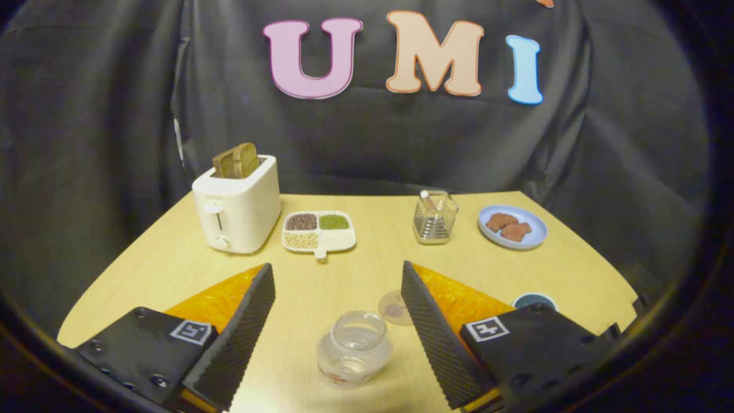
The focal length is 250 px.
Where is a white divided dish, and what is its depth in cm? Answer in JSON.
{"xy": [333, 239], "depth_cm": 51.8}
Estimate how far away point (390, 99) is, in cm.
74.8
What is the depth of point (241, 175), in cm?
46.2
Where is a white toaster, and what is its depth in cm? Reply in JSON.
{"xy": [240, 206], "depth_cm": 41.0}
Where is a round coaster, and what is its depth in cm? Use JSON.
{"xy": [395, 314], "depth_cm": 34.1}
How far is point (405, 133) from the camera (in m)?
0.792
